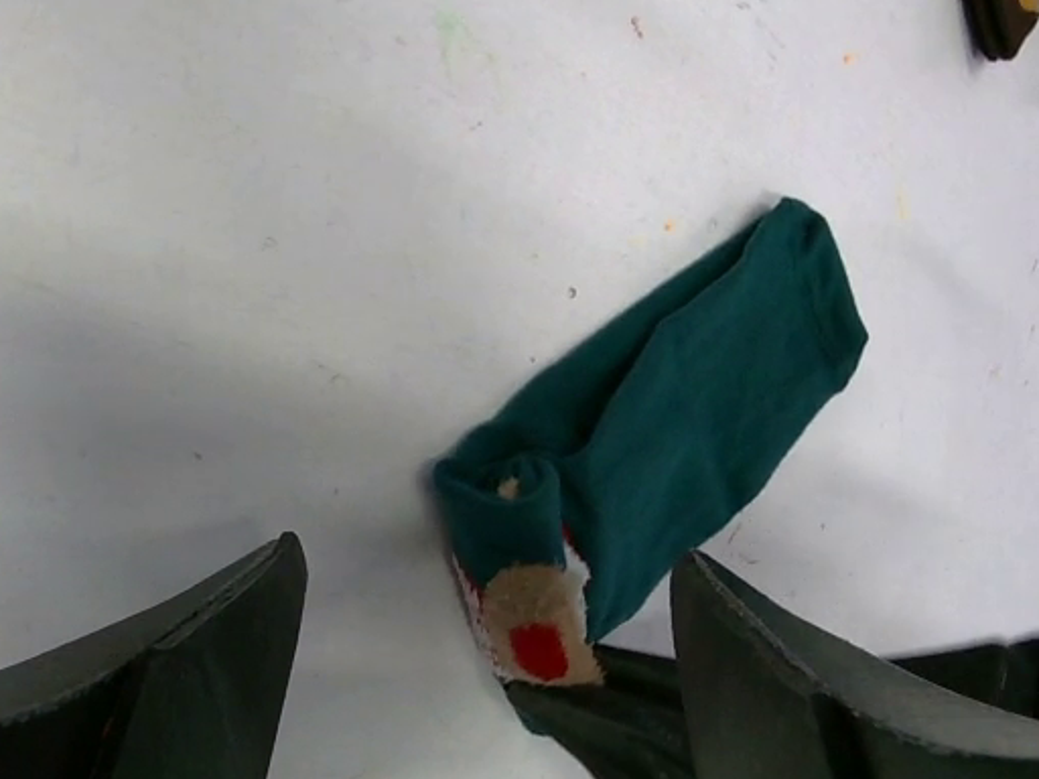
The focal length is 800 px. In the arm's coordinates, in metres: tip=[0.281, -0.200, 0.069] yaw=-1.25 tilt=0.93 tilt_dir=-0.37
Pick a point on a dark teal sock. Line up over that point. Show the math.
Dark teal sock: pixel (695, 410)
Going straight down, the gripper lands at: (337, 499)
Error right in the image ≈ 0.120 m
Error up in the image ≈ 0.014 m
Image right, in the arm's axes = (cos(yaw), sin(yaw)) = (cos(-1.25), sin(-1.25)) = (0.315, -0.949)
Image up, in the arm's axes = (-sin(yaw), cos(yaw)) = (0.949, 0.315)
Move = error right * image right + error up * image up = 0.120 * (0.315, -0.949) + 0.014 * (0.949, 0.315) = (0.051, -0.109) m
Goal = tip + move = (0.281, -0.200) + (0.051, -0.109) = (0.332, -0.309) m
Distance to move = sqrt(0.051^2 + (-0.109)^2) = 0.120 m
Lined up to begin with (within 0.02 m)? 0.120 >= 0.02, so no
